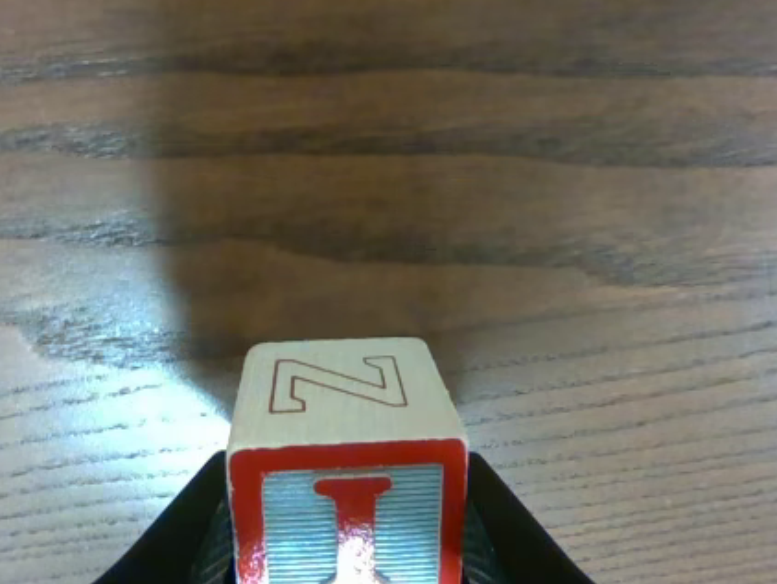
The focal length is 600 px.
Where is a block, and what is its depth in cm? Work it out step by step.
Location: (348, 452)
Opposite edges: (227, 470), (466, 470)
Span in pixels = 466 − 227 = 239 px
Actual span ≈ 2.9 cm
Distance from the camera = focal length × actual span / span in pixels = 600 × 2.9 / 239 = 7.3 cm
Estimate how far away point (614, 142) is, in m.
0.091
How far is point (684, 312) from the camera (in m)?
0.102
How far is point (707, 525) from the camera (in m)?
0.121
